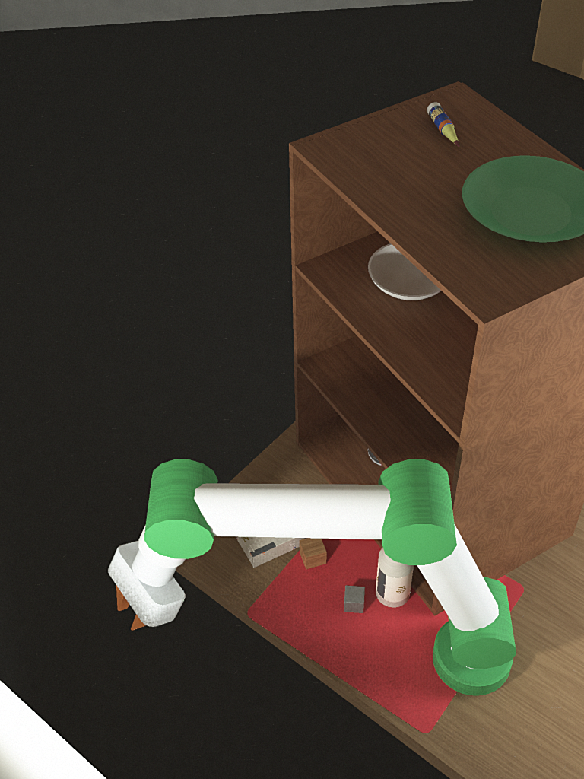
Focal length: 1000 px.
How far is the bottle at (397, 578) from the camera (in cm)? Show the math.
Actual size ~ 4.9 cm
Edge pixels: (377, 576), (412, 580)
Apparent size = sqrt((412 - 377)**2 + (580 - 576)**2) = 35 px
Distance = focal length * actual size / apparent size = 1000 * 4.9 / 35 = 140.0 cm
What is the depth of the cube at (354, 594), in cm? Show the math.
Actual size ~ 3.6 cm
Edge pixels: (353, 611), (355, 585)
Apparent size = sqrt((355 - 353)**2 + (611 - 585)**2) = 26 px
Distance = focal length * actual size / apparent size = 1000 * 3.6 / 26 = 138.5 cm
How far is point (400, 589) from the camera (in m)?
1.41
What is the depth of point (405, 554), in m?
1.12
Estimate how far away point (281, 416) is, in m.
2.60
